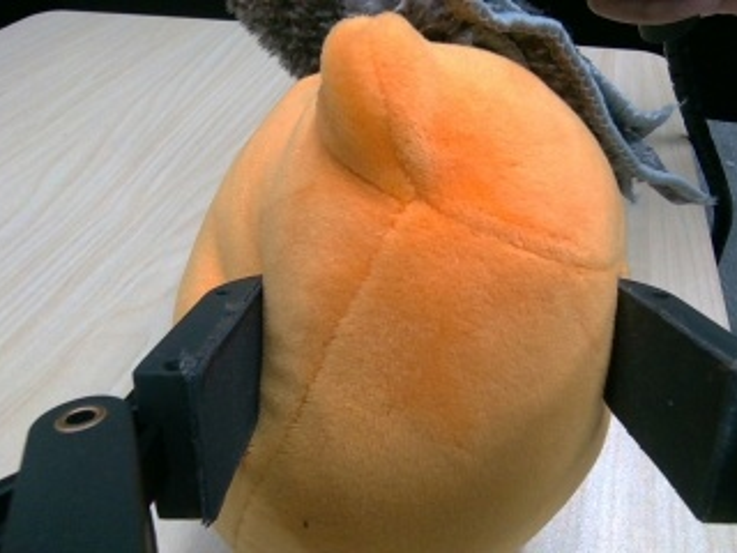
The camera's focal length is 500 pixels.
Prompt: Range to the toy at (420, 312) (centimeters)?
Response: 7.6 cm

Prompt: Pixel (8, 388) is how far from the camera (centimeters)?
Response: 20.1 cm

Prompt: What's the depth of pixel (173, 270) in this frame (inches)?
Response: 9.5 in

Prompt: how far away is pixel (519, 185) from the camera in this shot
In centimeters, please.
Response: 7.6 cm

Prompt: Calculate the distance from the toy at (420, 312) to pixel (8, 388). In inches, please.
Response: 7.8 in

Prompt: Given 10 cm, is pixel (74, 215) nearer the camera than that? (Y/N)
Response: N

